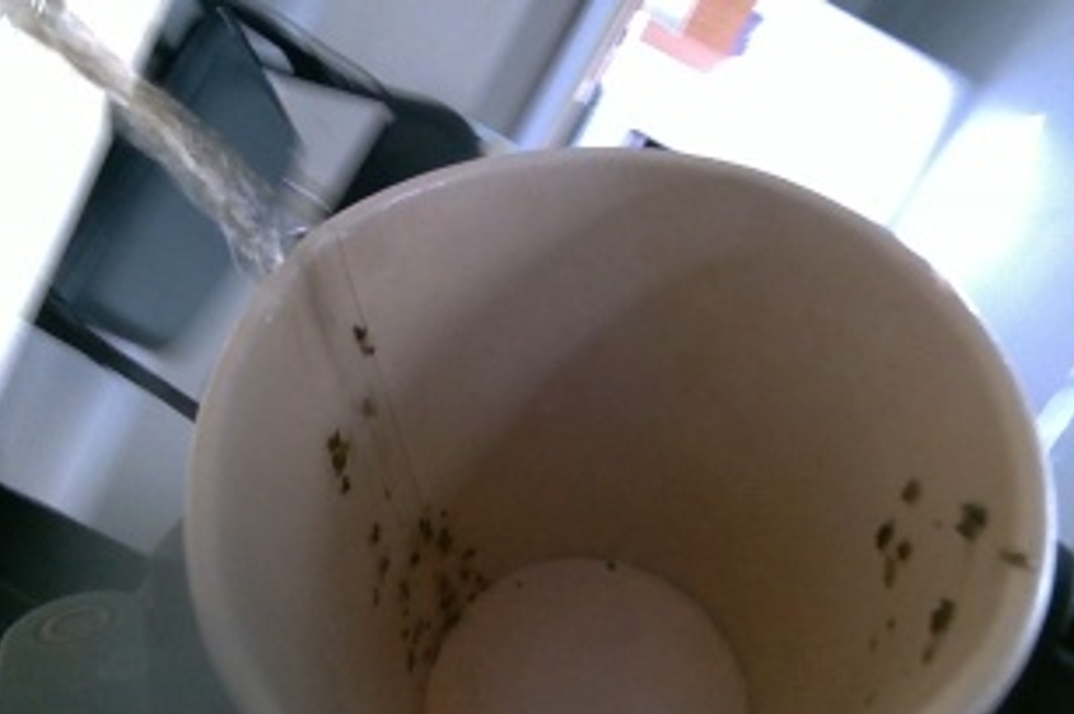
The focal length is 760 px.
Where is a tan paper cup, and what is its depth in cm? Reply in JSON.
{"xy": [620, 488], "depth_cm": 15.5}
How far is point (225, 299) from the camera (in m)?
1.167
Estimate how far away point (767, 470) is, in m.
0.118
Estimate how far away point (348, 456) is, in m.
0.101
